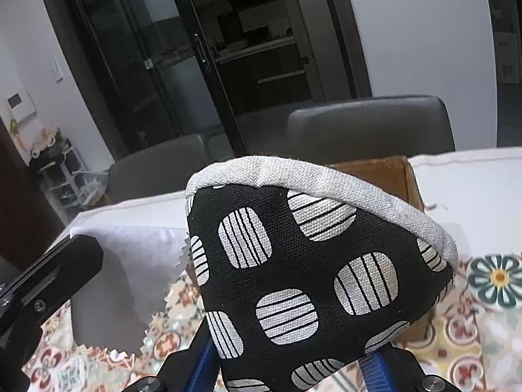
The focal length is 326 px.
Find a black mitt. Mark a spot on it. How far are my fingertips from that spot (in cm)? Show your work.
Where the fingertips would meet: pixel (292, 326), depth ≈ 12.9 cm
Black mitt: pixel (312, 284), depth ≈ 8.7 cm
Ahead = object depth - fingertip depth = 8.7 - 12.9 = -4.2 cm
Right of the fingertips ≈ 0.5 cm
Down from the fingertips ≈ -2.3 cm
Straight-line distance = √(ahead² + right² + down²) = √((-4.2)² + 0.5² + (-2.3)²) = 4.8 cm
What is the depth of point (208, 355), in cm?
9.6
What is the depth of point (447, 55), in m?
1.10
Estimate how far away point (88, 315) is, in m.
0.13
